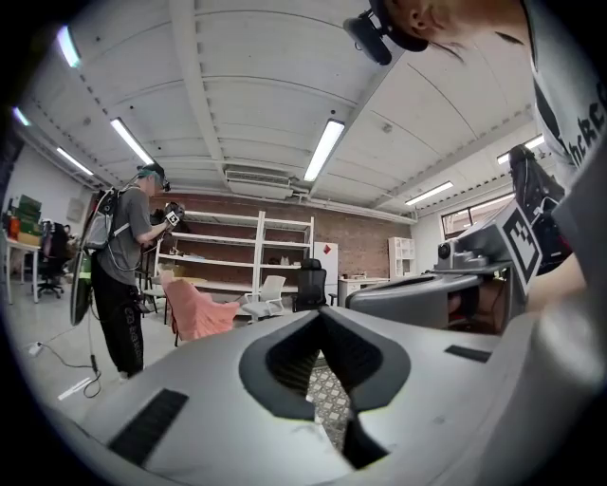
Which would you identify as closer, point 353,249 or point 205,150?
point 205,150

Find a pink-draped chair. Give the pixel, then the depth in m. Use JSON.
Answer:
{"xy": [194, 309], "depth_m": 0.900}

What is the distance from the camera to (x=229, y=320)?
1.19 meters

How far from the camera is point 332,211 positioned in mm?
3577

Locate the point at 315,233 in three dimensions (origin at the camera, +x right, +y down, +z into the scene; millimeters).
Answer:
(132, -159, 3337)

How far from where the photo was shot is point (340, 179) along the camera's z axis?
2766mm

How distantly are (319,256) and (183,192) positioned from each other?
3353mm

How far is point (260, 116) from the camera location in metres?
1.39

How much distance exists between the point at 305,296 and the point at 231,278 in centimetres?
158.1

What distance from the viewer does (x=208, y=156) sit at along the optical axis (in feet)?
6.47

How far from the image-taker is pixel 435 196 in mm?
3044

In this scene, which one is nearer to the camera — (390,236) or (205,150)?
(205,150)

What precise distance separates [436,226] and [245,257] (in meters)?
5.32

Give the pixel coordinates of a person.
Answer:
(118, 274)

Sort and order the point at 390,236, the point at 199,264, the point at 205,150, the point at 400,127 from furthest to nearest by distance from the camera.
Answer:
the point at 390,236 → the point at 199,264 → the point at 205,150 → the point at 400,127

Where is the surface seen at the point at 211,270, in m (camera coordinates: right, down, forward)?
(-1.935, 0.582, 2.482)

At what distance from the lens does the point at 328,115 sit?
1.40 m

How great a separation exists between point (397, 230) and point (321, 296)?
3629 millimetres

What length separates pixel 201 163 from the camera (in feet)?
7.05
